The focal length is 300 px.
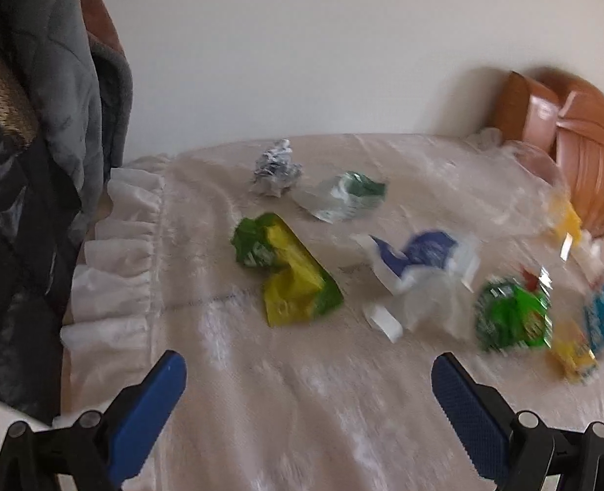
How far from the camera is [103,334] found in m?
0.21

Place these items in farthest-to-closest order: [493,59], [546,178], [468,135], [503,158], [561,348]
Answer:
[468,135] > [493,59] > [503,158] > [546,178] > [561,348]

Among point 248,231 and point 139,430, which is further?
point 248,231

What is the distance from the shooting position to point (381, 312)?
0.23 metres

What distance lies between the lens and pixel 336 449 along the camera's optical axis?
0.588 ft

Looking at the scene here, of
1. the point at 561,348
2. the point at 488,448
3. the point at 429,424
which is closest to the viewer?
the point at 488,448

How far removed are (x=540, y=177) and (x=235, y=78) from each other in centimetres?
46.7

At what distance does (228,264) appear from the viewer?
28.6 cm

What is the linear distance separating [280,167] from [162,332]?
0.22 meters

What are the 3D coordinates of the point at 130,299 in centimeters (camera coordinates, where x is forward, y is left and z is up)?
(24.6, 16.1, -4.6)

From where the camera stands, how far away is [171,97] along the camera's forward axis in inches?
15.13

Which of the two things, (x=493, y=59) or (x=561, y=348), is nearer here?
(x=561, y=348)

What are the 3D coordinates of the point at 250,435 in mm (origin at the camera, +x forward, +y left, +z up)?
(183, 38, -135)

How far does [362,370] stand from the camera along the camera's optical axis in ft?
0.73

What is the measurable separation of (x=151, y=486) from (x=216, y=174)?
0.37m

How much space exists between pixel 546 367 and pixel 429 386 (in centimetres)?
15.0

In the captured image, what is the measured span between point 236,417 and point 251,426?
1.3cm

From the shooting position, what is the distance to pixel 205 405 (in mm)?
195

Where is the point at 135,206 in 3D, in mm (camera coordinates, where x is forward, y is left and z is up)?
(335, 208, 53)

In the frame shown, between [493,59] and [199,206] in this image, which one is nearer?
[199,206]

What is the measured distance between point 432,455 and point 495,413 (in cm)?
16.3

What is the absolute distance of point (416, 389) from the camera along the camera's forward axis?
21.1 cm

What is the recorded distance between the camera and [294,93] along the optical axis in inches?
17.19
